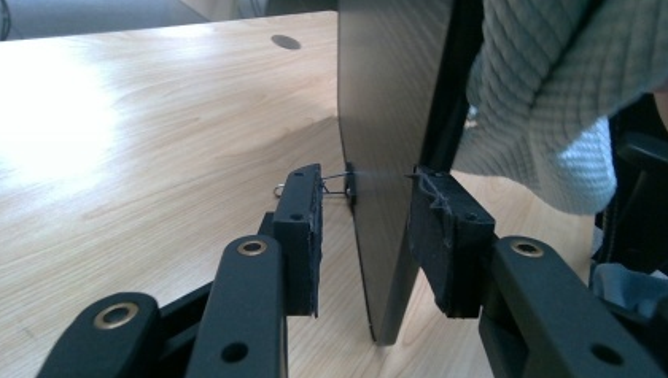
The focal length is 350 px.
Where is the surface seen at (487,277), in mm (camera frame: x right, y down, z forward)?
(34, 19, 75)

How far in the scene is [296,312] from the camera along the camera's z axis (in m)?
0.08

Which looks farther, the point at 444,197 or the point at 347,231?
the point at 347,231

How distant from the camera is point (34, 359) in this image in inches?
7.03

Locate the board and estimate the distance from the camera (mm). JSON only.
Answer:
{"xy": [388, 158], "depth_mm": 174}

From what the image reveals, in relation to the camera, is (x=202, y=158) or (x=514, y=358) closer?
(x=514, y=358)

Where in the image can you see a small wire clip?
(334, 185)

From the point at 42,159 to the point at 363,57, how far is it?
0.26 m

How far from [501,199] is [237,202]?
32.0 centimetres

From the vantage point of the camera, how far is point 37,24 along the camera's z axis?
1.39 meters

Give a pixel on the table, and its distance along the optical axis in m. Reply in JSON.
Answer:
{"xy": [156, 118], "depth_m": 0.333}

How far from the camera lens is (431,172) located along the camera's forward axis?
0.336 feet

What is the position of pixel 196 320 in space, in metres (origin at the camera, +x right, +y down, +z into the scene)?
(-0.028, 0.027, 0.071)

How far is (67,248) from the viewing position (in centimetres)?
22.2

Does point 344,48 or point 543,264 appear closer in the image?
point 543,264

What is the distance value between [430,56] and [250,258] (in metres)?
0.07

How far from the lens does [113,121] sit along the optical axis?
313 mm

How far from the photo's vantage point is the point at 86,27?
4.952ft

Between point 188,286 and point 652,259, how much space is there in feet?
1.81

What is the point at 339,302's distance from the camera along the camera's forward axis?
25.8 cm
